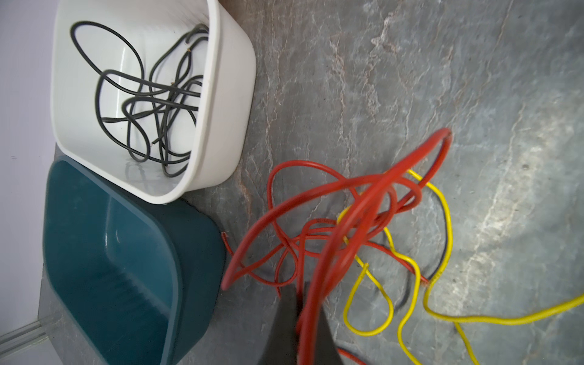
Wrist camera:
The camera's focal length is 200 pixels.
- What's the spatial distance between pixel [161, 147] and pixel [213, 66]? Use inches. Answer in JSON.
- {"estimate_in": 6.0}
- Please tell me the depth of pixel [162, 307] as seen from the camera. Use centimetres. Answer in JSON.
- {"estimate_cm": 25.9}
